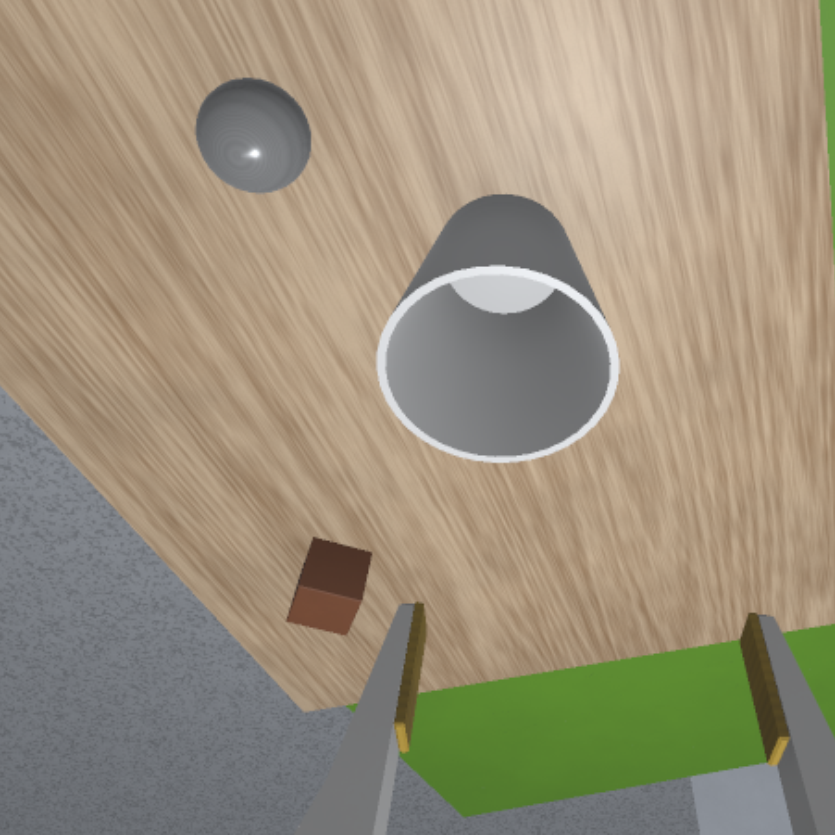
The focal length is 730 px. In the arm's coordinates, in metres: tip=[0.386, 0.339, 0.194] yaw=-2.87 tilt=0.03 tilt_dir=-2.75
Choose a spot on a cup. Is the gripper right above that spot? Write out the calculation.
Cup: at (498, 337)
Where the gripper would land: (558, 272)
Gap right in the image ≈ -0.022 m
Gap up in the image ≈ -0.058 m
Image right, in the arm's axes = (cos(yaw), sin(yaw)) = (cos(-2.87), sin(-2.87)) = (-0.963, -0.268)
Image up, in the arm's axes = (-sin(yaw), cos(yaw)) = (0.268, -0.963)
Move = gap right × image right + gap up × image up = -0.022 × (-0.963, -0.268) + (-0.058) × (0.268, -0.963) = (0.006, 0.062) m
Goal = tip + move = (0.386, 0.339) + (0.006, 0.062) = (0.392, 0.401) m
Length of the move = √(0.006² + 0.062²) = 0.062 m
Lined up (within 0.02 m)? 0.062 ≥ 0.02, so no
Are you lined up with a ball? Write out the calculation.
Ball: at (254, 136)
Where the gripper would land: (558, 272)
Gap right in the image ≈ -0.104 m
Gap up in the image ≈ 0.035 m
Image right, in the arm's axes = (cos(yaw), sin(yaw)) = (cos(-2.87), sin(-2.87)) = (-0.963, -0.268)
Image up, in the arm's axes = (-sin(yaw), cos(yaw)) = (0.268, -0.963)
Move = gap right × image right + gap up × image up = -0.104 × (-0.963, -0.268) + 0.035 × (0.268, -0.963) = (0.110, -0.006) m
Goal = tip + move = (0.386, 0.339) + (0.110, -0.006) = (0.496, 0.333) m
Length of the move = √(0.110² + (-0.006)²) = 0.110 m
Lined up (within 0.02 m)? 0.110 ≥ 0.02, so no
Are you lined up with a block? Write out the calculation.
Block: at (330, 587)
Where the gripper would land: (558, 272)
Gap right in the image ≈ -0.118 m
Gap up in the image ≈ -0.217 m
Image right, in the arm's axes = (cos(yaw), sin(yaw)) = (cos(-2.87), sin(-2.87)) = (-0.963, -0.268)
Image up, in the arm's axes = (-sin(yaw), cos(yaw)) = (0.268, -0.963)
Move = gap right × image right + gap up × image up = -0.118 × (-0.963, -0.268) + (-0.217) × (0.268, -0.963) = (0.055, 0.241) m
Goal = tip + move = (0.386, 0.339) + (0.055, 0.241) = (0.441, 0.580) m
Length of the move = √(0.055² + 0.241²) = 0.247 m
Lined up (within 0.02 m)? 0.247 ≥ 0.02, so no
